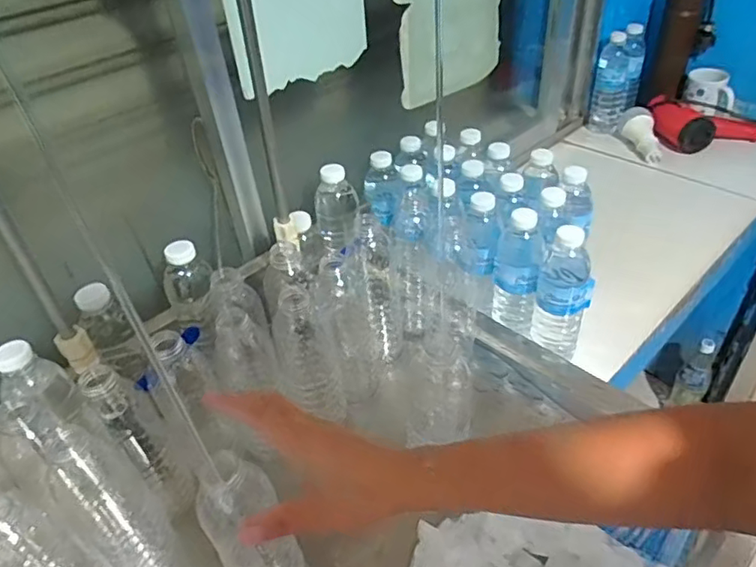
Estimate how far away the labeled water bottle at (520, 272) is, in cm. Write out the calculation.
Edges: (528, 207), (506, 326)
Physical size ~ 15.6 cm
Size in the image = sqrt((528 - 506)**2 + (326 - 207)**2) = 121 px
Focal length ~ 560 px
Distance = focal length * physical size / size in the image = 560 * 15.6 / 121 = 72.2 cm
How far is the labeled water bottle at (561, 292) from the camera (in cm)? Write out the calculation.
Edges: (581, 228), (547, 350)
Physical size ~ 15.6 cm
Size in the image = sqrt((581 - 547)**2 + (350 - 228)**2) = 127 px
Distance = focal length * physical size / size in the image = 560 * 15.6 / 127 = 68.8 cm
